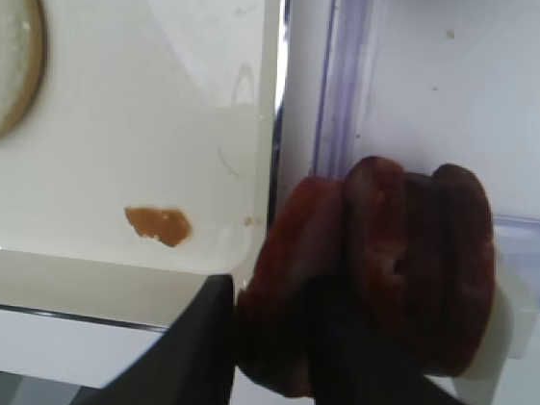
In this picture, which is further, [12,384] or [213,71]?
[12,384]

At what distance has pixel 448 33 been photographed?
14.4 cm

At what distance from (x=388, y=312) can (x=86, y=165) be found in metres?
0.12

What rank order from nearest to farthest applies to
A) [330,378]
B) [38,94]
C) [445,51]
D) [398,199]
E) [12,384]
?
[330,378] < [398,199] < [445,51] < [38,94] < [12,384]

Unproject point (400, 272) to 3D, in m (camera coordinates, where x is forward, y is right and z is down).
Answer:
(0.113, 0.031, 0.017)

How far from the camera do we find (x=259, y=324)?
0.10 meters

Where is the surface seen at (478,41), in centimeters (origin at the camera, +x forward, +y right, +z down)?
(14.3, 6.4, -4.9)

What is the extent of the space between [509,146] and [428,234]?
0.197 ft

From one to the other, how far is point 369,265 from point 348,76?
0.227 ft

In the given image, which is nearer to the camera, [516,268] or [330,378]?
[330,378]

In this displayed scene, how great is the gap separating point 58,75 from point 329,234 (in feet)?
0.38

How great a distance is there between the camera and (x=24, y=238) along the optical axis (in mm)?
195

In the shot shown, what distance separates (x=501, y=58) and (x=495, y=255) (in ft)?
0.22

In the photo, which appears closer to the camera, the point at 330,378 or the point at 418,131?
the point at 330,378

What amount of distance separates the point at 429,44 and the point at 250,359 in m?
0.11

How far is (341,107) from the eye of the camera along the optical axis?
157 millimetres

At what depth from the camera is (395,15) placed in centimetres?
14.4

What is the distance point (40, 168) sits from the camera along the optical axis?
0.18 meters

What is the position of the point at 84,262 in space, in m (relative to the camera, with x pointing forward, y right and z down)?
(0.194, -0.076, 0.024)

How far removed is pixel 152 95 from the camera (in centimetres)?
16.3

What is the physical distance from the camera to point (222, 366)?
0.258ft

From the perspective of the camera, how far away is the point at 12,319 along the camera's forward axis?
21.7 cm

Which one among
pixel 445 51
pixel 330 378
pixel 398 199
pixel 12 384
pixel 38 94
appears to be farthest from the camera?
pixel 12 384
